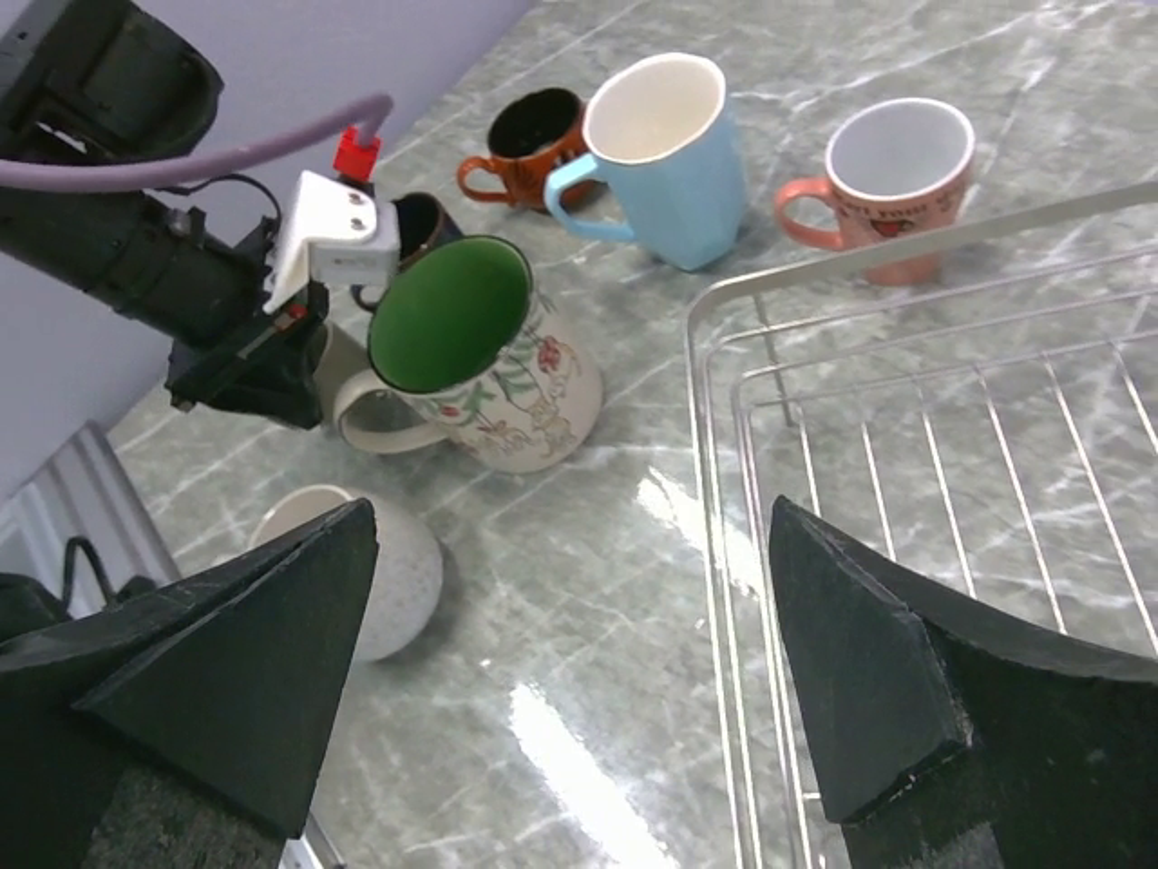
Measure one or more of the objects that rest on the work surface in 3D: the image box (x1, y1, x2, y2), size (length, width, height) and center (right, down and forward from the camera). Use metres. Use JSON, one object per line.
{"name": "light blue mug", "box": [545, 53, 745, 272], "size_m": [0.111, 0.081, 0.112], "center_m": [0.046, -0.153, 0.442]}

